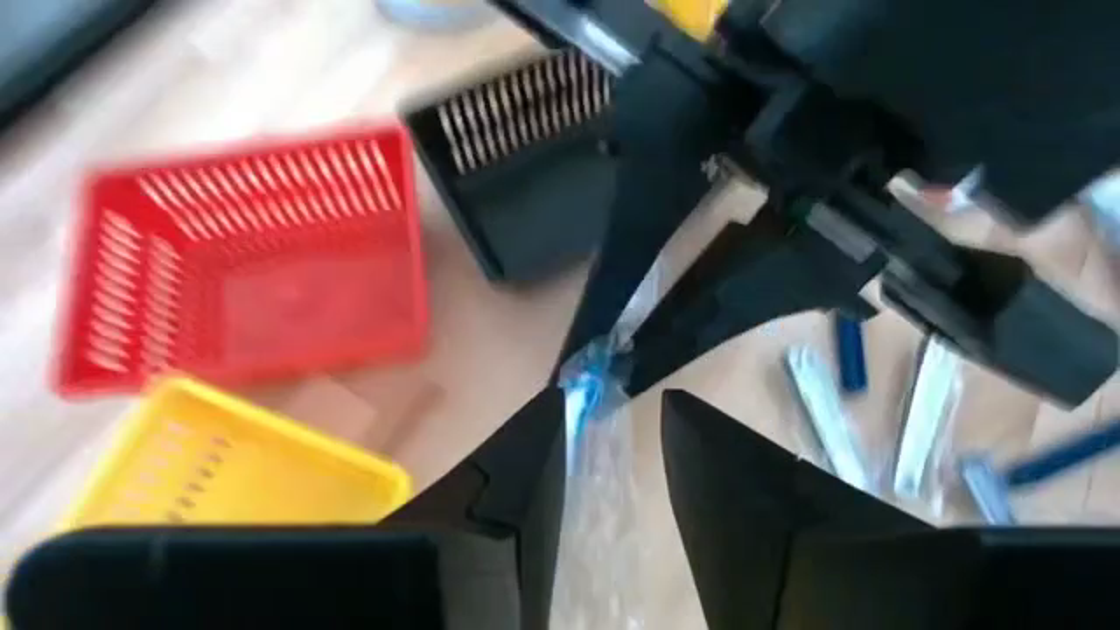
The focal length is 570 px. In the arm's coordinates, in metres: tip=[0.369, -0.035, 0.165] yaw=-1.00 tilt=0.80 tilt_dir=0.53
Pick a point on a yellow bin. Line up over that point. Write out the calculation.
Yellow bin: pixel (216, 462)
Where the gripper would land: (573, 519)
Gap right in the image ≈ -0.164 m
Gap up in the image ≈ 0.022 m
Image right, in the arm's axes = (cos(yaw), sin(yaw)) = (cos(-1.00), sin(-1.00)) = (0.540, -0.841)
Image up, in the arm's axes = (-sin(yaw), cos(yaw)) = (0.841, 0.540)
Move = gap right * image right + gap up * image up = -0.164 * (0.540, -0.841) + 0.022 * (0.841, 0.540) = (-0.070, 0.150) m
New position = tip + move = (0.369, -0.035) + (-0.070, 0.150) = (0.299, 0.115) m
Distance to move = sqrt((-0.070)^2 + 0.150^2) = 0.166 m
Lined up already (within 0.02 m)? 0.166 >= 0.02, so no
